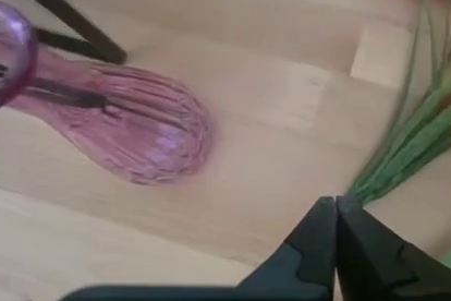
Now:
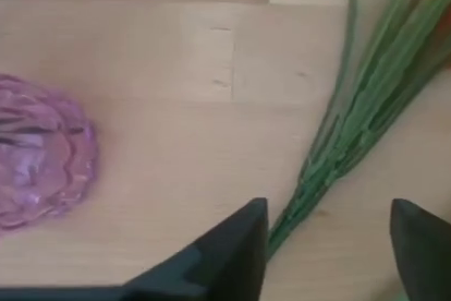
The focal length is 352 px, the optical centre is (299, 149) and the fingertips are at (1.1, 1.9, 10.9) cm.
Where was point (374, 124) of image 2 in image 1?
[405, 170]
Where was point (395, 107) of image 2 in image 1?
[420, 162]
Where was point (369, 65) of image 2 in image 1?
[410, 133]
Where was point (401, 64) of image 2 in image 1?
[431, 137]
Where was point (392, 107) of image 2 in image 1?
[418, 162]
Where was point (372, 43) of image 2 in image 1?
[412, 118]
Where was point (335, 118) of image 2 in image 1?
[379, 160]
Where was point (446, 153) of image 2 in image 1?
[444, 199]
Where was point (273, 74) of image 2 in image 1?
[342, 122]
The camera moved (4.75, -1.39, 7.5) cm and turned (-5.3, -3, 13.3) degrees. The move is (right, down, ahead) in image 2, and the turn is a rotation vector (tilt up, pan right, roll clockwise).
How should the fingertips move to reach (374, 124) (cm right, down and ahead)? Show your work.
Match in image 1: (405, 170)
Lens distortion: small
With the camera's turn undone = (405, 170) rotated by (5.3, 3, -13.3) degrees = (424, 110)
Disparity in x = 424 - 374 = 50 px
Pixels from centre = 424 - 299 = 125 px
Depth = (focal length × move right - pixels from centre × move ahead) / disparity = (352 × 4.75 - 125 × 7.5) / 50 = (1672 - 937.5) / 50 = 734.5 / 50 = 14.7 cm
Right of the camera = (x - centre x) × depth / focal length = (374 - 299) × 14.7 / 352 = 3.1 cm
Down from the camera = (y - centre y) × depth / focal length = (124 - 149) × 14.7 / 352 = -1.0 cm
From the fingertips = (right, down, depth) - fingertips = (3.1, -1.0, 14.7) - (1.1, 1.9, 10.9) = (2.0, -2.9, 3.8) cm
Between the fingers? no
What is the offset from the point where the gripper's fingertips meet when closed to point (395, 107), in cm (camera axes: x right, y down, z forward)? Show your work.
Match in image 1: (420, 162)
Lens distortion: small
With the camera's turn undone = (420, 162) rotated by (5.3, 3, -13.3) degrees = (437, 99)
Disparity in x = 437 - 395 = 42 px
Pixels from centre = 437 - 299 = 138 px
Depth = (focal length × move right - pixels from centre × move ahead) / disparity = (352 × 4.75 - 138 × 7.5) / 42 = (1672 - 1035) / 42 = 637 / 42 = 15.2 cm
Right of the camera = (x - centre x) × depth / focal length = (395 - 299) × 15.2 / 352 = 4.1 cm
Down from the camera = (y - centre y) × depth / focal length = (107 - 149) × 15.2 / 352 = -1.8 cm
From the fingertips = (right, down, depth) - fingertips = (4.1, -1.8, 15.2) - (1.1, 1.9, 10.9) = (3.0, -3.7, 4.3) cm
Between the fingers? no
